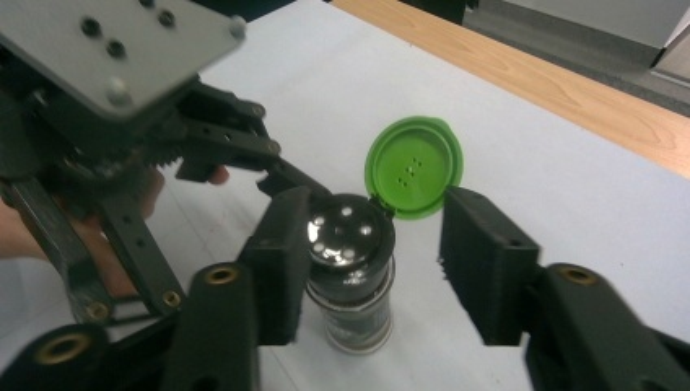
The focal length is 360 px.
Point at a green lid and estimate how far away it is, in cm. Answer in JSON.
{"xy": [415, 166], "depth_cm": 14.1}
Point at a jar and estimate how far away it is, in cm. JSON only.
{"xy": [350, 276], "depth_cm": 12.8}
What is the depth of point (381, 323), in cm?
18.4
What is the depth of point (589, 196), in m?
0.256
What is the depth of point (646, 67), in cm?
127.2
